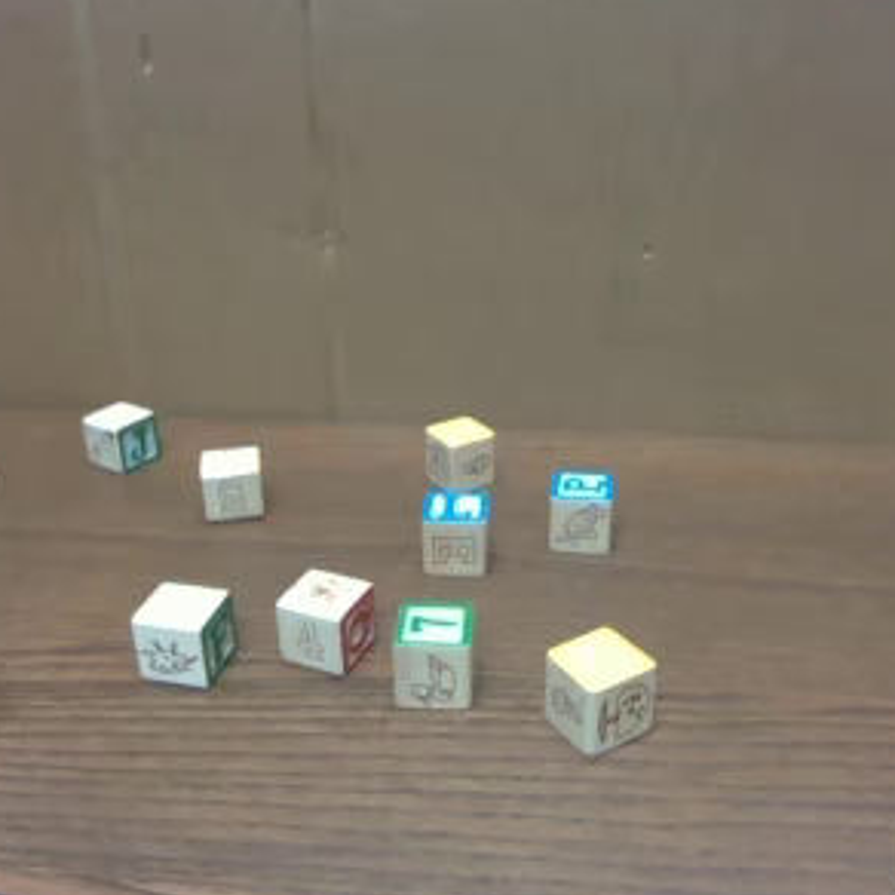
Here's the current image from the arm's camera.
Q: Would nudging the camera leftward bring the pale cube @ (602, 675) closer to the middle of the view?
A: no
Q: Which half of the frame is the better place to drop a tool that must not touch the pale cube @ (602, 675), right or left?
A: left
